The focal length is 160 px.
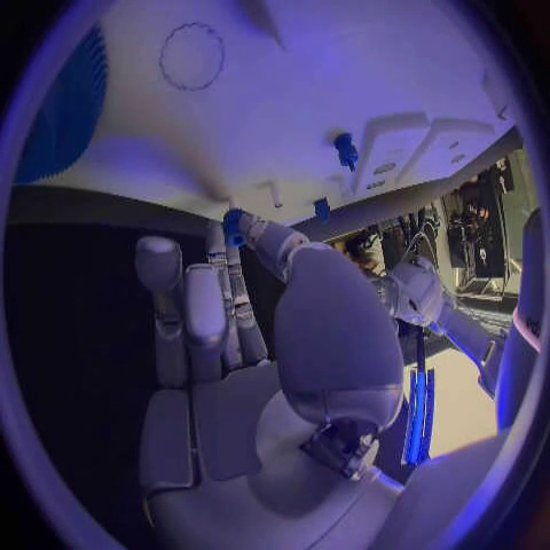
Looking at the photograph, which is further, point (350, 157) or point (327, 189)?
point (327, 189)

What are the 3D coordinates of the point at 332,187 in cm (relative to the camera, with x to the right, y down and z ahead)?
(7.5, -8.5, 16.8)

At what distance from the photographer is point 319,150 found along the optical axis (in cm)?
10.2

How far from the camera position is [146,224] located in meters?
0.13

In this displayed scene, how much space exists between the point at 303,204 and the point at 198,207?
0.439ft

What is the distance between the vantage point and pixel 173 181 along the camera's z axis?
8.8cm

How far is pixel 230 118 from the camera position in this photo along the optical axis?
62mm

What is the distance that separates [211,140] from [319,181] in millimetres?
116

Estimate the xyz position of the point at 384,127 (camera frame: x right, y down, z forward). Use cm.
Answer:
(8.2, -8.5, 7.4)

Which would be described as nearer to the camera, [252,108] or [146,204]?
[252,108]

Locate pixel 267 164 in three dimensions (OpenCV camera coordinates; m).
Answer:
(-0.002, -0.067, 0.106)

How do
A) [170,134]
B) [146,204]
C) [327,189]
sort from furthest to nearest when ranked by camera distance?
[327,189], [146,204], [170,134]

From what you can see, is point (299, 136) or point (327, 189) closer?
point (299, 136)

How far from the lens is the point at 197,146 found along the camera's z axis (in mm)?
70

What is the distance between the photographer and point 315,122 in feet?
0.24

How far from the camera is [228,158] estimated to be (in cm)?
8.9

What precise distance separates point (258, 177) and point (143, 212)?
0.367 ft

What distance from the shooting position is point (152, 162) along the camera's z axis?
0.213 ft

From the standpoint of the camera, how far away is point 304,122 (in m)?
0.07

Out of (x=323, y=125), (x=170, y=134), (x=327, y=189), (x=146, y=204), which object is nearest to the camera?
(x=170, y=134)

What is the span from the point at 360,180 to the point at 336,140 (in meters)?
0.08

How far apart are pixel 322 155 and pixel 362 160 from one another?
0.04 meters
